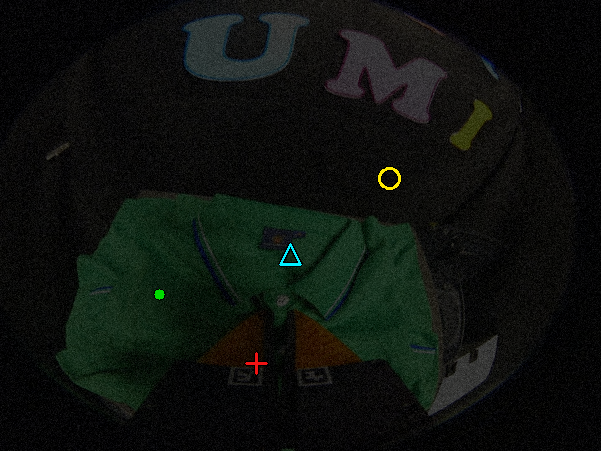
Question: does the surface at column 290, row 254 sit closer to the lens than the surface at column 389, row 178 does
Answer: yes

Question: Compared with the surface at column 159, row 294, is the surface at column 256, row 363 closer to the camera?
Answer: yes

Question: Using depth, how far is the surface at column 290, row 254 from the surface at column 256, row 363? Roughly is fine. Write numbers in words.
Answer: thirteen centimetres

